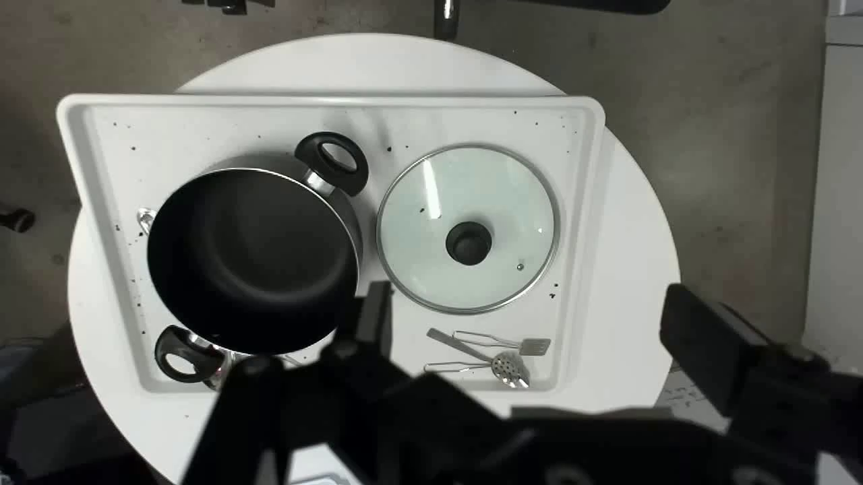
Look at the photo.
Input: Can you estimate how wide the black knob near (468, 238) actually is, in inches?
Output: About 2.3 inches
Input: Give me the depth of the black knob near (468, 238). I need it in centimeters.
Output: About 64.0 centimeters
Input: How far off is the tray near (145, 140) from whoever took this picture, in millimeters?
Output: About 625 millimeters
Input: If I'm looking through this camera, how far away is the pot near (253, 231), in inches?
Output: About 26.8 inches
